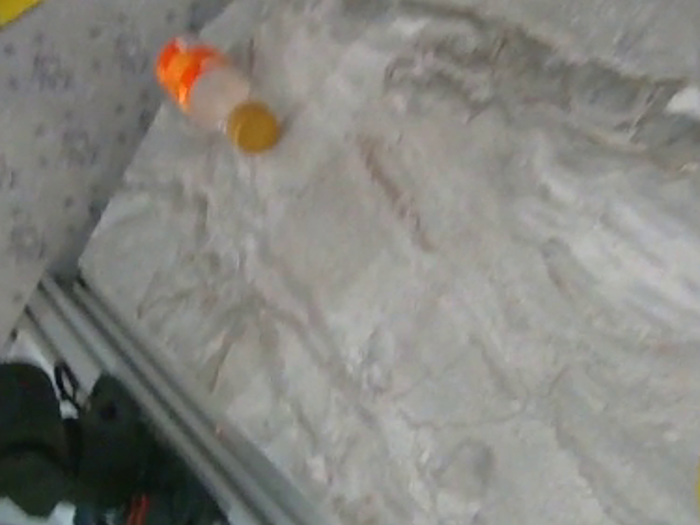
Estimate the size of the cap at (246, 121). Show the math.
Actual size: about 4.2 cm
Edge pixels: (234, 109), (271, 146)
Size in the image = sqrt((271 - 234)^2 + (146 - 109)^2) = 52 px
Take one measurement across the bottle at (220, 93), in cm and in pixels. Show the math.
Actual size: about 5.6 cm
Edge pixels: (193, 120), (241, 73)
Size in the image = sqrt((241 - 193)^2 + (120 - 73)^2) = 67 px
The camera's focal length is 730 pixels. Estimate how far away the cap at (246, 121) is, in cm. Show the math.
Distance = focal length * actual size / size in the image = 730 * 4.2 / 52 = 59.0 cm
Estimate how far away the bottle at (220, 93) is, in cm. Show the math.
Distance = focal length * actual size / size in the image = 730 * 5.6 / 67 = 61.0 cm
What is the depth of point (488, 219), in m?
0.428
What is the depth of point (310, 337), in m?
0.488
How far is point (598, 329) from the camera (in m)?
0.357
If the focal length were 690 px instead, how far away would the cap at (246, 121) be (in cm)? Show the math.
Distance = focal length * actual size / size in the image = 690 * 4.2 / 52 = 55.7 cm
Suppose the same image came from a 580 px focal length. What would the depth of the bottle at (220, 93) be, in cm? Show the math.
Distance = focal length * actual size / size in the image = 580 * 5.6 / 67 = 48.5 cm
